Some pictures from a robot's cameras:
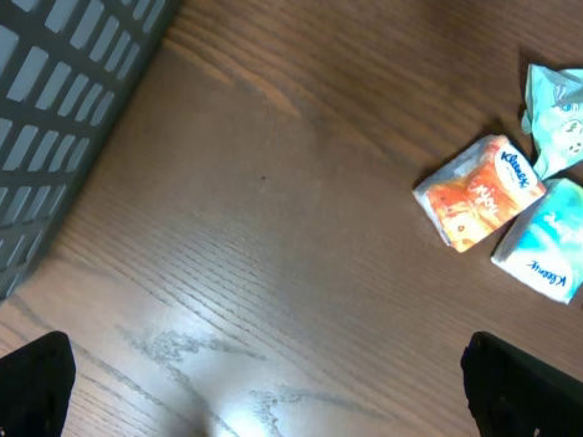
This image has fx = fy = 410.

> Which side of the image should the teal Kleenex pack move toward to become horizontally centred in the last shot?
Left.
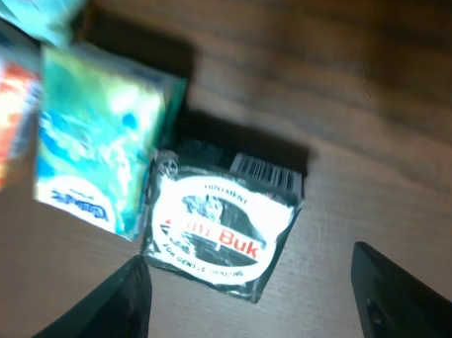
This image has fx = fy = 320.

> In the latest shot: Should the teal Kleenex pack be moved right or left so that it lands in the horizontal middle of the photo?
Right.
